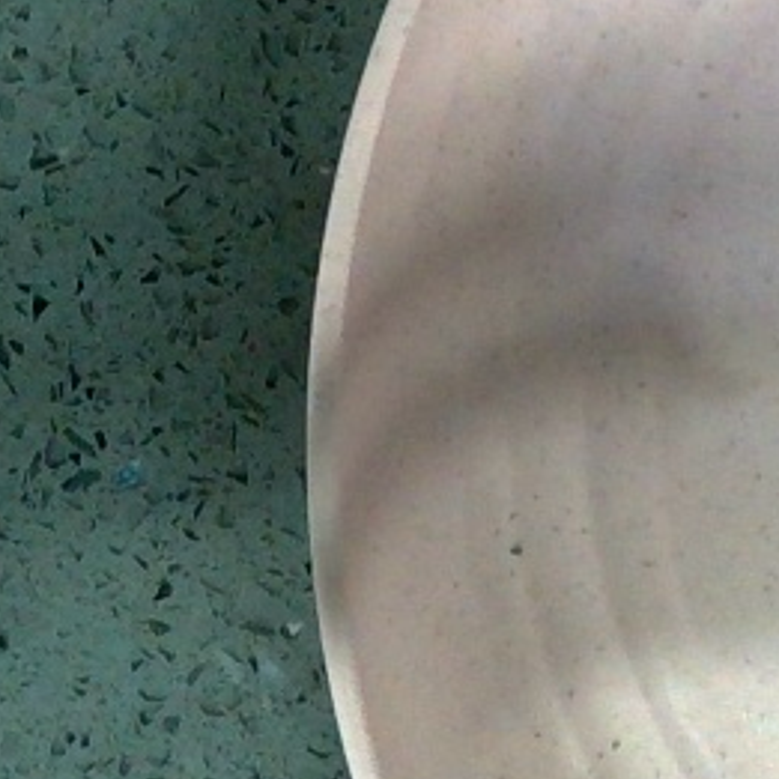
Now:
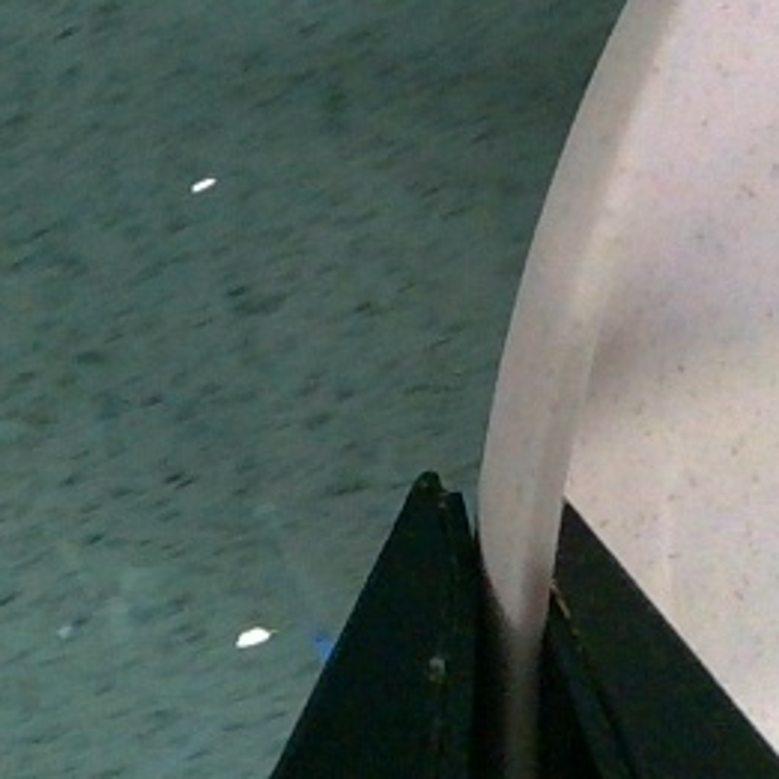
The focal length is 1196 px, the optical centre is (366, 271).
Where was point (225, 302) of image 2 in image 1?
out of view
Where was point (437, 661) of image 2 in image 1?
on the gripper
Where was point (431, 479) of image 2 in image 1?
on the gripper
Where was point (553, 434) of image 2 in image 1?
moved
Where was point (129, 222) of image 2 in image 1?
out of view
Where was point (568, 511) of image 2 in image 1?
on the gripper
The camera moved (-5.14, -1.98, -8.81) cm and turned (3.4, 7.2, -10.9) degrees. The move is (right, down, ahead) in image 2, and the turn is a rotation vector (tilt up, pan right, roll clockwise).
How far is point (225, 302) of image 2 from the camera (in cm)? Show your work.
In image 1: out of view, so can't triangulate
Depth by eye ≈ 21.5 cm
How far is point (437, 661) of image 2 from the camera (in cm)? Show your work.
In image 1: it moves with the camera, so can't triangulate
Depth by eye ≈ 7.5 cm
